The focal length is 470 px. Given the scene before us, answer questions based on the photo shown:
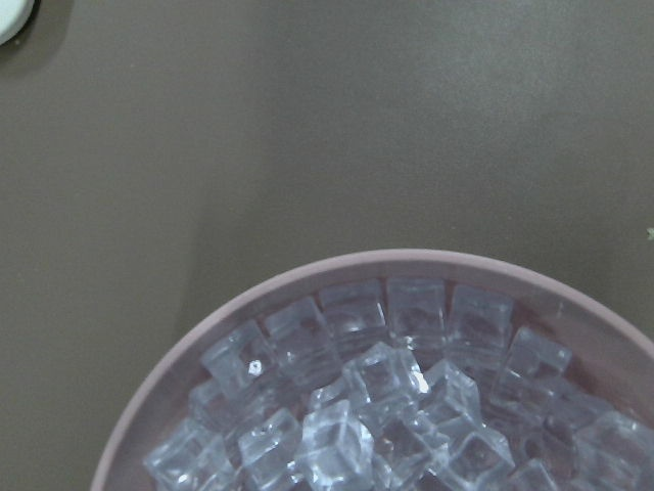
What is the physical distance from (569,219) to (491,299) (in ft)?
0.35

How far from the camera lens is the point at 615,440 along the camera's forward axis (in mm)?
162

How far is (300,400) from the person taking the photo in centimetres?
17.8

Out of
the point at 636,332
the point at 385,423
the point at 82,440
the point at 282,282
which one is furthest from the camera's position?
the point at 82,440

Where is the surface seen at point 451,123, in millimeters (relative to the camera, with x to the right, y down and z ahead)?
(62, -61, 240)

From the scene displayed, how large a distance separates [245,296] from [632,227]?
19.3cm

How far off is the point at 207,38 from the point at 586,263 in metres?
0.23

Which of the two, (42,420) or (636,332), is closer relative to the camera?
(636,332)

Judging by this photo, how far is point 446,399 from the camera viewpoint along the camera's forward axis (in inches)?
6.91

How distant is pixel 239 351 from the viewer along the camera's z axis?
0.541ft

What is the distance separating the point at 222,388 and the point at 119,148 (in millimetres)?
155

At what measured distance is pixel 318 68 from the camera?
24.9 centimetres

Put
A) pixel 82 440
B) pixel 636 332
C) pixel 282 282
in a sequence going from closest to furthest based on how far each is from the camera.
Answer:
pixel 282 282
pixel 636 332
pixel 82 440

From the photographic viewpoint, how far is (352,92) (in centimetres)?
24.6

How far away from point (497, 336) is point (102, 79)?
240mm

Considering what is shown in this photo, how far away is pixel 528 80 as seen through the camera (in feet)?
0.78

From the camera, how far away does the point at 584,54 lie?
237 mm

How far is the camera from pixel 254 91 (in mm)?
251

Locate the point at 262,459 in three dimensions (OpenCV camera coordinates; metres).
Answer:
(-0.025, 0.080, 0.175)

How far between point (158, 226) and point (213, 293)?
0.152 ft

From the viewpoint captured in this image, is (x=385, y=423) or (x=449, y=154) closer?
(x=385, y=423)

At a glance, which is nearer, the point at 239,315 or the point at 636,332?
the point at 239,315

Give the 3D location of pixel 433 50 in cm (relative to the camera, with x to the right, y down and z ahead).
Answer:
(5.4, -10.0, 24.4)
